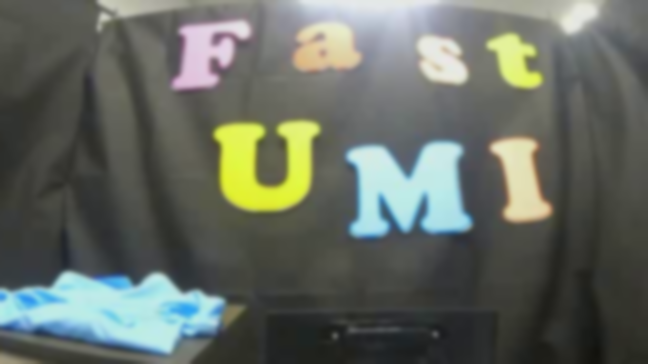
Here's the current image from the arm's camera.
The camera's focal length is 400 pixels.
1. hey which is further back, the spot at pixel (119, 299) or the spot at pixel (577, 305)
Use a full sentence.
Between the spot at pixel (119, 299) and the spot at pixel (577, 305), the object deeper in the scene is the spot at pixel (577, 305).
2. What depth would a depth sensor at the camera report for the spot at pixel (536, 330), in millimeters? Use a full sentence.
From the viewpoint of this photo, the spot at pixel (536, 330) is 1018 mm away.
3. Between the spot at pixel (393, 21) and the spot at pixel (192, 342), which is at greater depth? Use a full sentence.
When the spot at pixel (393, 21) and the spot at pixel (192, 342) are compared by camera distance, the farther is the spot at pixel (393, 21).
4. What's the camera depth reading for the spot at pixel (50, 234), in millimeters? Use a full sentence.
Along the camera's viewing axis, the spot at pixel (50, 234) is 961 mm out.
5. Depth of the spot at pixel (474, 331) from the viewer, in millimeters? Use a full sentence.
Relative to the camera, the spot at pixel (474, 331) sits at a depth of 533 mm.
